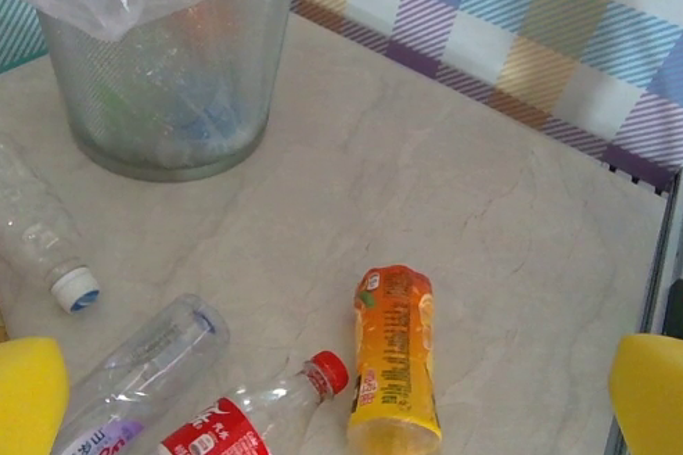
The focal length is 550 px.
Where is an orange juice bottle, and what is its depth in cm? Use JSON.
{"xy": [394, 434], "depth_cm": 35.4}
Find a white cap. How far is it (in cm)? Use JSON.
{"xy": [78, 290], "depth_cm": 40.8}
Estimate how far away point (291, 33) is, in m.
0.784
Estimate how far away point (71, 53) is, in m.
0.451
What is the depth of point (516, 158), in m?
0.656
